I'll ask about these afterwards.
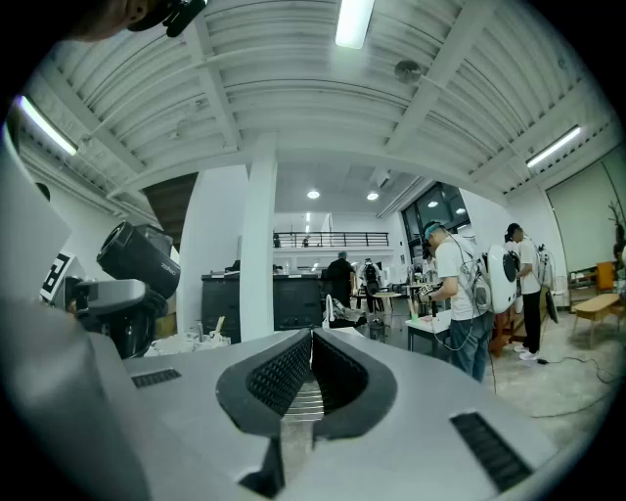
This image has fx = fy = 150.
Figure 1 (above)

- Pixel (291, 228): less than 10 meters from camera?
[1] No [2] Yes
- [2] Yes
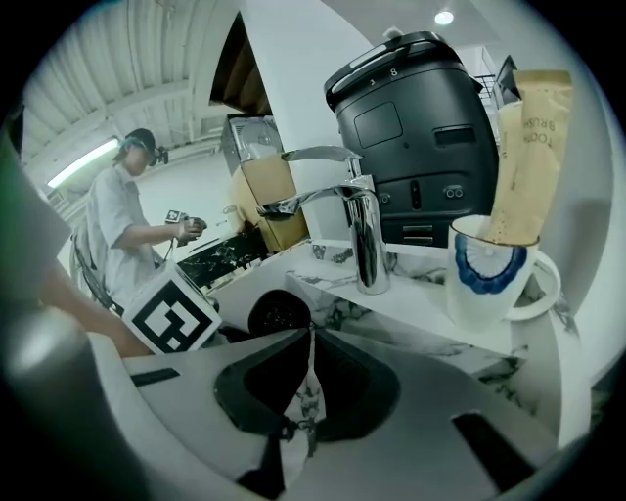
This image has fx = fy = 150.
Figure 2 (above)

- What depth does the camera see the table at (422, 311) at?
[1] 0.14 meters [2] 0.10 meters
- [1] 0.14 meters
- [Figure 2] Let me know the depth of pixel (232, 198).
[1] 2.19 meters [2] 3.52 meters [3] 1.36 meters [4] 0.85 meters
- [4] 0.85 meters
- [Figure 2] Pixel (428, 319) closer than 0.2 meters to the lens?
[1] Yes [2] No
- [1] Yes
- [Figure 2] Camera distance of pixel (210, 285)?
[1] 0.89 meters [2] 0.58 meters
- [2] 0.58 meters
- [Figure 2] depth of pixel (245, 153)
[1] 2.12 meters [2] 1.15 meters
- [2] 1.15 meters
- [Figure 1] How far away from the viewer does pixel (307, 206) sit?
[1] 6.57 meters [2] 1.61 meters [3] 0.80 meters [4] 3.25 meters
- [1] 6.57 meters
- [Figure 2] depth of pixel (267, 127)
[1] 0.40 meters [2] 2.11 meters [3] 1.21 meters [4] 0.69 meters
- [3] 1.21 meters
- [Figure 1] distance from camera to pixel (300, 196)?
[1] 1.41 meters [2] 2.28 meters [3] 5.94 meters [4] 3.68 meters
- [3] 5.94 meters
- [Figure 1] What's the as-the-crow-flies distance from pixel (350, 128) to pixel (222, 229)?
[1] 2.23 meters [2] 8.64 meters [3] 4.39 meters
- [1] 2.23 meters
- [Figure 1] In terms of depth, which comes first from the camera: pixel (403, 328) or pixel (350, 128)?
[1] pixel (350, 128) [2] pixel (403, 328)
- [1] pixel (350, 128)
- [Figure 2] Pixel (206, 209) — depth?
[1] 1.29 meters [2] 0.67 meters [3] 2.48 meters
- [3] 2.48 meters
